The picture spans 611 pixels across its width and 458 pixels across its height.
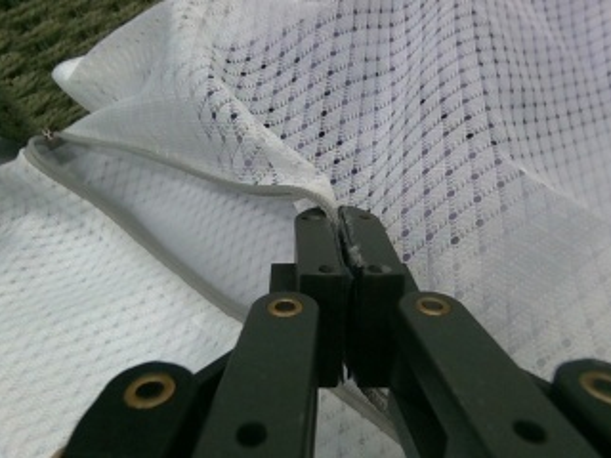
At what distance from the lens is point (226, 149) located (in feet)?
0.553

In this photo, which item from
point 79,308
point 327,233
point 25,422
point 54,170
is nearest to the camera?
point 327,233

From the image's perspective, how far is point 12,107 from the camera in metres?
0.241

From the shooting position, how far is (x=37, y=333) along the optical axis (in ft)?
0.570

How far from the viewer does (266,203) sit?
6.50 inches

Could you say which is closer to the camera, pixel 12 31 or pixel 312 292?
pixel 312 292

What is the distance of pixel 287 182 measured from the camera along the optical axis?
148 millimetres

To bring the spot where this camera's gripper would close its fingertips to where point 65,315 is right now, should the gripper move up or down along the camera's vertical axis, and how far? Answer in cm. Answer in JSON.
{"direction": "down", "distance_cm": 3.1}

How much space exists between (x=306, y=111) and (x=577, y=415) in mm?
141

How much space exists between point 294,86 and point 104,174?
10.6 centimetres

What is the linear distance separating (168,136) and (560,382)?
169 millimetres

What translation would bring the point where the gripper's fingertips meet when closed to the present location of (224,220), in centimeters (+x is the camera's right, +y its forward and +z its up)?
(-4.5, 6.7, 1.0)

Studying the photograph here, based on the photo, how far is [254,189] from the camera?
0.531 feet

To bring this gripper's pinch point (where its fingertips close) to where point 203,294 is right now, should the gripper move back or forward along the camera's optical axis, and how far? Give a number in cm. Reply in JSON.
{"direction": "forward", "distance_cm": 6.6}

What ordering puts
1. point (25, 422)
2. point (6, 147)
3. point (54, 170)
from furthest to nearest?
point (6, 147), point (54, 170), point (25, 422)

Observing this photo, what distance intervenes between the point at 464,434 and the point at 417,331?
0.017 meters

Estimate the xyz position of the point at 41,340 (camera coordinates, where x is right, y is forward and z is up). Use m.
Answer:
(-0.109, 0.171, -0.046)

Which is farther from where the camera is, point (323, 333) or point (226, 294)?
point (226, 294)

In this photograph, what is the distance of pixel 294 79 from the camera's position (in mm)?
169

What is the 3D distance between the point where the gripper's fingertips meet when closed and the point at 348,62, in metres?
0.092

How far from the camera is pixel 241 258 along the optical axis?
0.175 metres

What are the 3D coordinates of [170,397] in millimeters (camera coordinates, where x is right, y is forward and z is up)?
(-18, 55, -22)

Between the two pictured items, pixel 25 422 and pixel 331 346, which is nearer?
pixel 331 346

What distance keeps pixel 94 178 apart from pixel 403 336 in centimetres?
18.9

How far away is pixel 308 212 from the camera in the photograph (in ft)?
0.399

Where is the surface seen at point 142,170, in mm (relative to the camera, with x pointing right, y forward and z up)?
(-77, 198, 28)

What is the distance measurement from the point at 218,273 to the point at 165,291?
25 millimetres
